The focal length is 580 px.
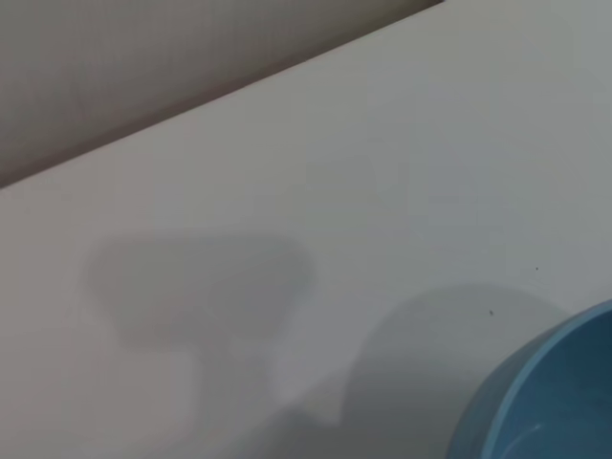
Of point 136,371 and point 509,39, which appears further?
point 509,39

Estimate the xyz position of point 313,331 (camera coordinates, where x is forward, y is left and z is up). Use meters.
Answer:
(0.275, -0.006, -0.047)

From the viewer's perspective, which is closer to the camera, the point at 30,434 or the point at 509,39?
the point at 30,434

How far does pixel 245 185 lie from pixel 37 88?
0.113 meters

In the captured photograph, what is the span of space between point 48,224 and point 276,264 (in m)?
0.113

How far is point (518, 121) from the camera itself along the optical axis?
13.55 inches

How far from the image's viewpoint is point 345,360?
270 mm

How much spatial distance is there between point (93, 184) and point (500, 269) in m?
0.212

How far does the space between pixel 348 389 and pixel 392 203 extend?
4.03 inches

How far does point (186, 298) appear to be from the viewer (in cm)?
27.6

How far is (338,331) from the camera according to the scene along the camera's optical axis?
0.905ft

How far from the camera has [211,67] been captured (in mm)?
350

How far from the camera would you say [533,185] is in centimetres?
32.5

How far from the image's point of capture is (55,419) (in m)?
0.247

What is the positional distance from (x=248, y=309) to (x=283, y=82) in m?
0.140

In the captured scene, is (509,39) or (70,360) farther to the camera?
(509,39)

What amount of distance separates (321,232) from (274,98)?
8.9cm

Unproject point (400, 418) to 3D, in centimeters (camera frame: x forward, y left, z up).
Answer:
(26.1, -4.5, -8.3)

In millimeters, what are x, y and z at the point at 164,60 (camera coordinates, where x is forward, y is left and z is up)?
(325, 75, 95)

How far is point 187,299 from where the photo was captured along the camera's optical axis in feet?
0.904

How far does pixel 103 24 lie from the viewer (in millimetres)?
285
